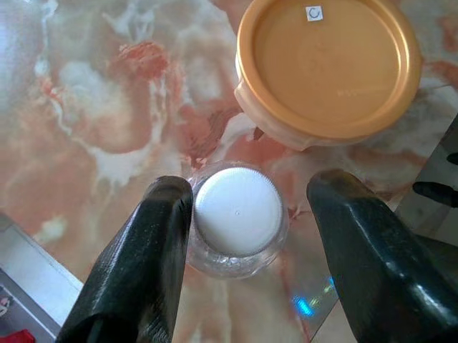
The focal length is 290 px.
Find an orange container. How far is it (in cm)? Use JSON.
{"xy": [328, 68], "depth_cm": 19.1}
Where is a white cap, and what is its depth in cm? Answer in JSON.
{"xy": [237, 205], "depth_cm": 9.1}
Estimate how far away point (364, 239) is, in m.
0.064
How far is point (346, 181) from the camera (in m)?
0.087
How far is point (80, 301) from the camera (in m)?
0.062
